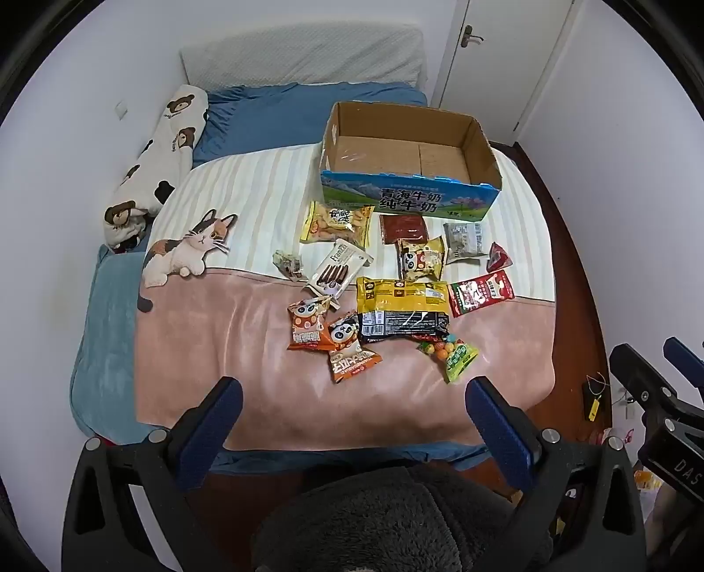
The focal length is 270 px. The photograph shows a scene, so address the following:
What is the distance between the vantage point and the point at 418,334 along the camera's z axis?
0.45 meters

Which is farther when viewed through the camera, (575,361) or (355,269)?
(575,361)

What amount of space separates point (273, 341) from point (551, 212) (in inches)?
86.55

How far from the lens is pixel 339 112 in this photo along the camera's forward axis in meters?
0.53

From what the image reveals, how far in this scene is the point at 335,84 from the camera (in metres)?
1.31

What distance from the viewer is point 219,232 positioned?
485mm

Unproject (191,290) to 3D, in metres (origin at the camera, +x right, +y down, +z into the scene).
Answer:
(-0.311, -0.014, 0.447)

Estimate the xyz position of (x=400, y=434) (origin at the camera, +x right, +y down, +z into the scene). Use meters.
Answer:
(0.085, 0.253, 0.448)

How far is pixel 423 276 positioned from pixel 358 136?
0.40 m

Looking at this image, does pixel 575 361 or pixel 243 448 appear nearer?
pixel 243 448

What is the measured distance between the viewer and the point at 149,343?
1.382 ft

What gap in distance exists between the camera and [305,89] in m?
1.27

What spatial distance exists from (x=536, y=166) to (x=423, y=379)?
2324 mm

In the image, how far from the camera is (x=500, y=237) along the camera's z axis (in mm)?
508

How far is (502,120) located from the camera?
1681 mm

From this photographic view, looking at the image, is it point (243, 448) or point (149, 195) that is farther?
point (149, 195)

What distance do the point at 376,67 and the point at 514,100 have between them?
1.18m

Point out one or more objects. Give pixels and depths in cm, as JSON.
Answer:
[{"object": "red packet", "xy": [482, 293], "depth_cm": 47.1}, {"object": "long bear-print pillow", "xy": [165, 145], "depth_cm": 91.6}, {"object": "white biscuit-stick pack", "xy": [337, 271], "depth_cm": 47.2}, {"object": "green candy bag", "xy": [453, 354], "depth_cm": 42.8}, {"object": "empty open cardboard box", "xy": [482, 152], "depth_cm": 49.2}]
